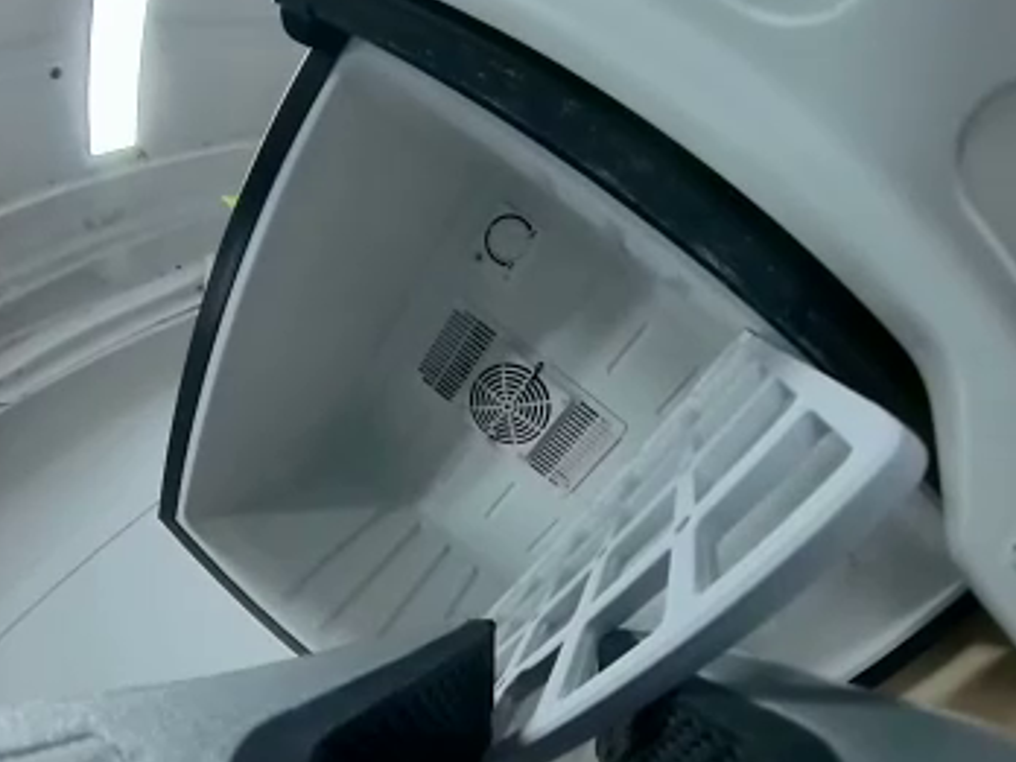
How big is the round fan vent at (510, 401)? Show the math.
True span ≈ 8.1 cm
Edge pixels: (498, 364), (524, 444)
Apparent span = √((524 - 498)² + (444 - 364)²) = 84 px
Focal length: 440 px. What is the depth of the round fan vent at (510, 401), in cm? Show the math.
Depth = focal length × true span / apparent span = 440 × 8.1 / 84 = 42.4 cm
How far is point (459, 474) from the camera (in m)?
0.449
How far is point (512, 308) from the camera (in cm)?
39.0
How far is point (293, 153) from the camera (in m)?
0.199
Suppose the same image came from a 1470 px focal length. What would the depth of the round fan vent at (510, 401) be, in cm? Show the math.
Depth = focal length × true span / apparent span = 1470 × 8.1 / 84 = 141.8 cm
